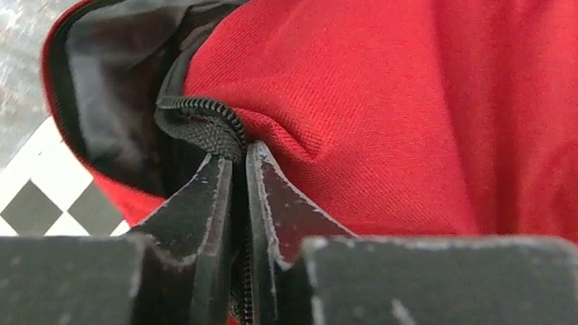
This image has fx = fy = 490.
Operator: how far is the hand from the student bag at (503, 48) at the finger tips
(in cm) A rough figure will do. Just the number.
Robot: 13
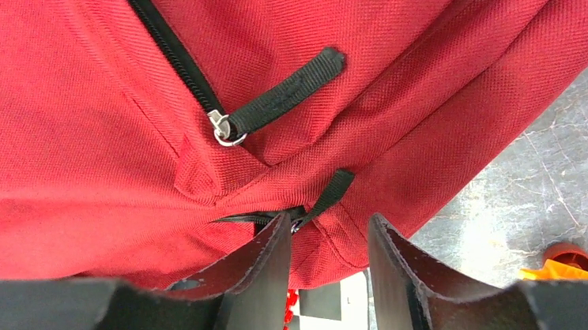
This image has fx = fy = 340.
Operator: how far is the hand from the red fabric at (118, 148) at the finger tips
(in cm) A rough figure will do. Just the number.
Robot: 11
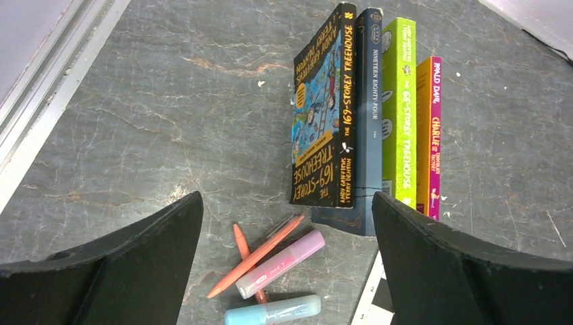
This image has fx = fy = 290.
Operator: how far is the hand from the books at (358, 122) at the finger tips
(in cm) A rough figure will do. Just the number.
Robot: 15
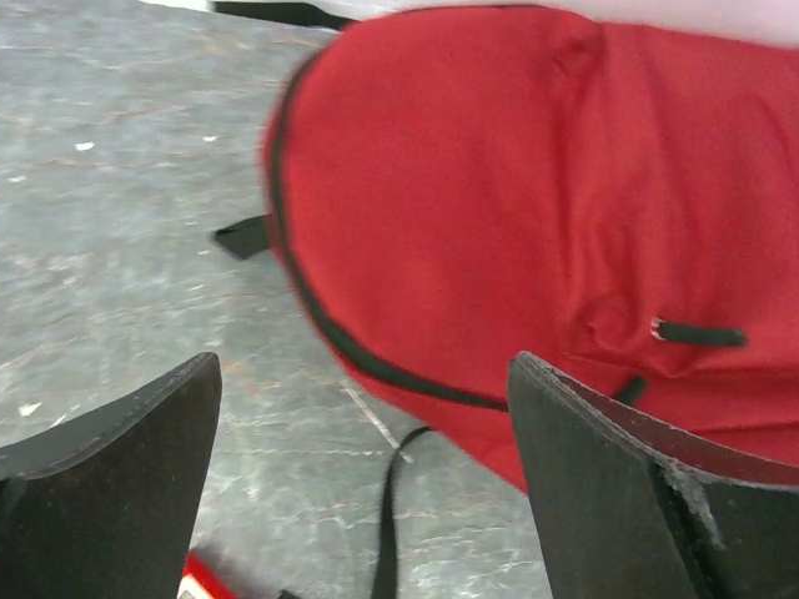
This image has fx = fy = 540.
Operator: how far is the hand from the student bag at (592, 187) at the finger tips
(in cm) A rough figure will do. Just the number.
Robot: 25
